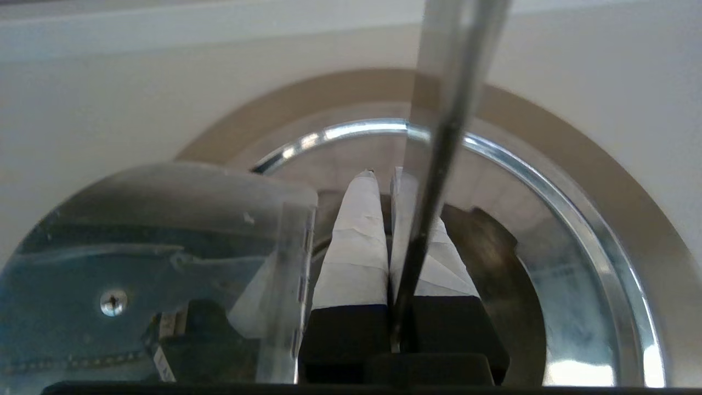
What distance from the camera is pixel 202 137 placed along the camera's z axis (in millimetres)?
217

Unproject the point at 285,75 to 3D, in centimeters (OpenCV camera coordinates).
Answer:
(-4.3, -8.3, 23.4)

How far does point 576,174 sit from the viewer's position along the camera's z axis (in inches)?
8.00

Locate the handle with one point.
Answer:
(456,82)

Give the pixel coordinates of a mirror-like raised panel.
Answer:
[164, 230]

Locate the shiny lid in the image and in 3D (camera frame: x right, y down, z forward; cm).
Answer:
(581, 306), at (12.1, 5.5, 18.6)

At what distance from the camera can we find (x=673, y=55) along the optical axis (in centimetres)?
23.1

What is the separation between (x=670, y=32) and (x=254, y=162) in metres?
0.285

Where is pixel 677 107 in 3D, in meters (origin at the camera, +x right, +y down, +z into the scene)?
(0.203, -0.059, 0.220)

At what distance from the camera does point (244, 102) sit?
9.00 inches

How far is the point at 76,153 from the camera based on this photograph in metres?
0.222

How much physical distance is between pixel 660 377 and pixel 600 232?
72 millimetres

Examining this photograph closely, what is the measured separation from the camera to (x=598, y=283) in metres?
0.187

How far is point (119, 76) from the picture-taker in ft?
0.787

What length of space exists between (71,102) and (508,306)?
0.298 metres

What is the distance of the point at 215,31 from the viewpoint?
0.241 metres

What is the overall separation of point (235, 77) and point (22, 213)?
0.150m
